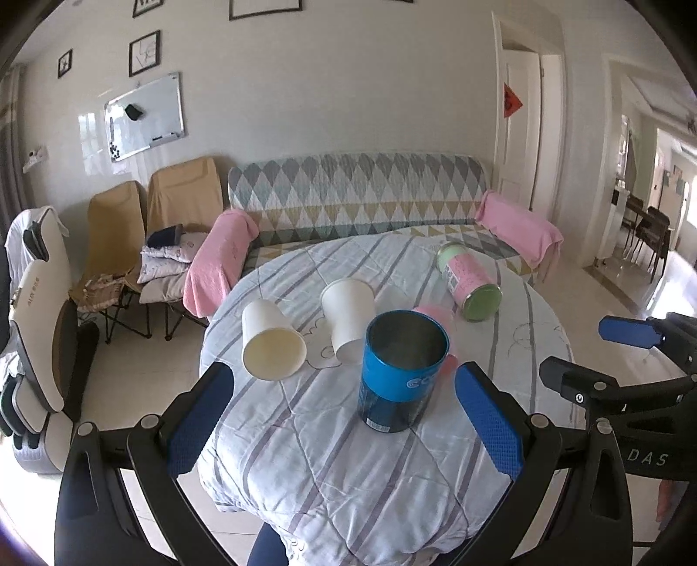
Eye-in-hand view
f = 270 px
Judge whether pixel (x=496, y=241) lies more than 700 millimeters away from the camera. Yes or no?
Yes
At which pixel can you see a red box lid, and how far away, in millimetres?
This image doesn't seem to have a red box lid in it.
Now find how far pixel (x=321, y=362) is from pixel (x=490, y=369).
209 millimeters or so.
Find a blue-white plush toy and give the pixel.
There isn't a blue-white plush toy in this view.
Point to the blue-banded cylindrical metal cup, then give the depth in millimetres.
(x=402, y=369), 176 millimeters
